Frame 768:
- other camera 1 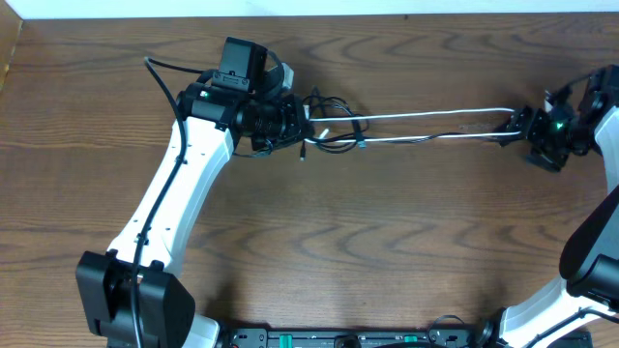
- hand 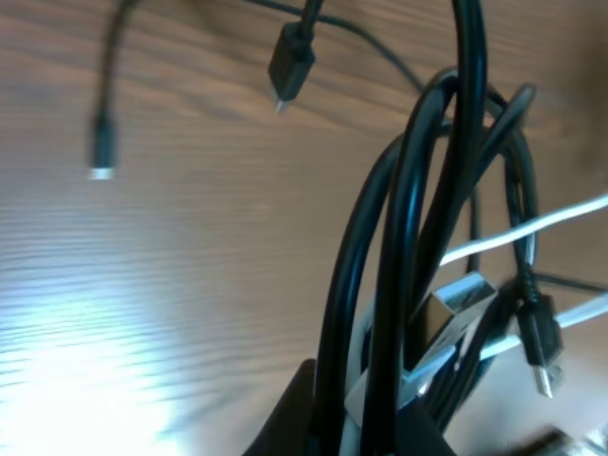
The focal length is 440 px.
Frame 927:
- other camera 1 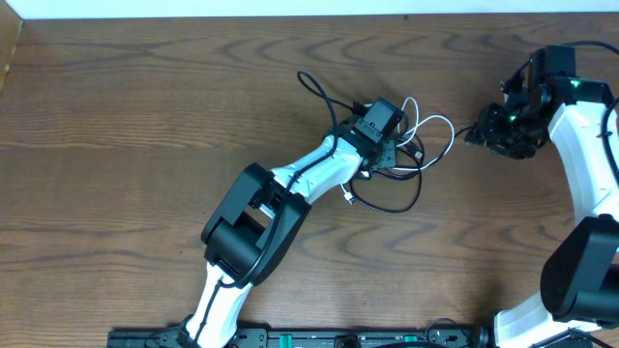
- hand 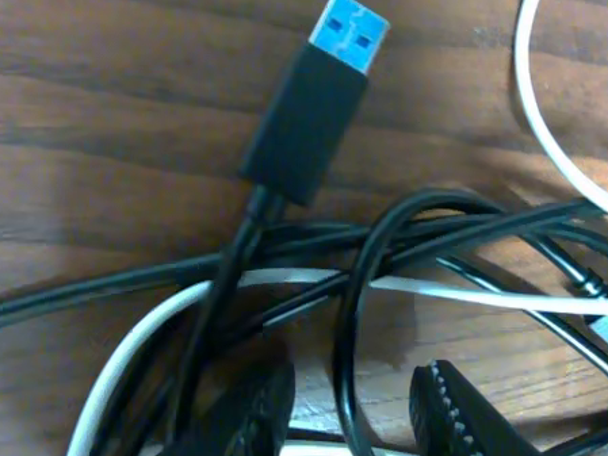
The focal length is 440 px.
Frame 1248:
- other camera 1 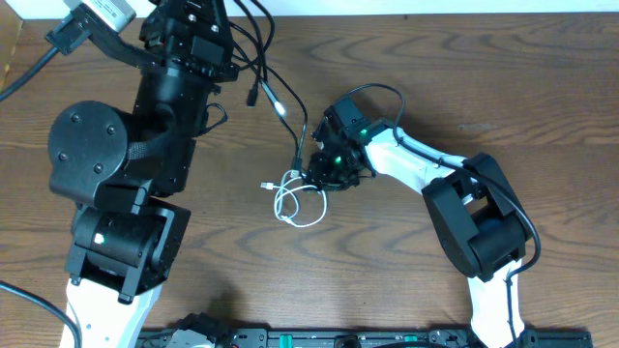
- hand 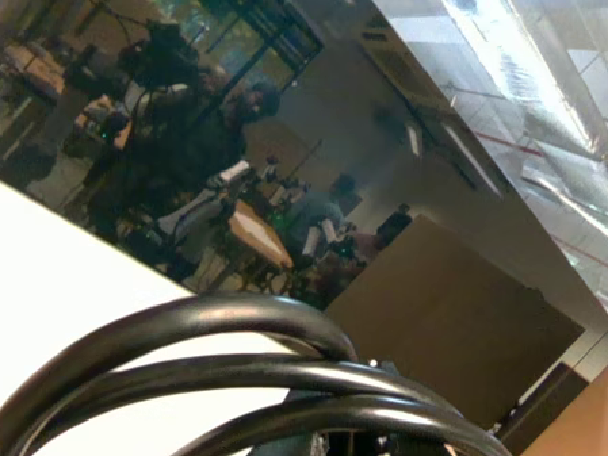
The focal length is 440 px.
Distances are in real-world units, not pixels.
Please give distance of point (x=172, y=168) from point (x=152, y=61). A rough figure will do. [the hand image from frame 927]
Somewhere around 21 mm.

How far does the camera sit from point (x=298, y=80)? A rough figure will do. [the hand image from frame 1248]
Roughly 1086 mm.

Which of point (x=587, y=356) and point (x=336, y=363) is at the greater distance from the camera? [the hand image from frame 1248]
Point (x=587, y=356), I'd say.

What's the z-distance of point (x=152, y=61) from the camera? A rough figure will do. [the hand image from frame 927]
Somewhere near 89 mm.

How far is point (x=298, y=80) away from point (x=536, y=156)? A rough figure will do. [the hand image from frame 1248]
About 2206 mm, straight-line.

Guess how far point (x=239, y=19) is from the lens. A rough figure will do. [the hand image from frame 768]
Point (x=239, y=19) sits about 259 mm away.

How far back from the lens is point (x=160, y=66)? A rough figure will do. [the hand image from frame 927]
Somewhere near 89 mm.

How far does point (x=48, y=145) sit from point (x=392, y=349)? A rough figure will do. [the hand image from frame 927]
It comes to 84 mm.

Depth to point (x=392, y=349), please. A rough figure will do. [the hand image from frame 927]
Looks like 104 mm.

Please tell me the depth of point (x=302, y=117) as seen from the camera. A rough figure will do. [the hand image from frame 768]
It's 291 mm away.

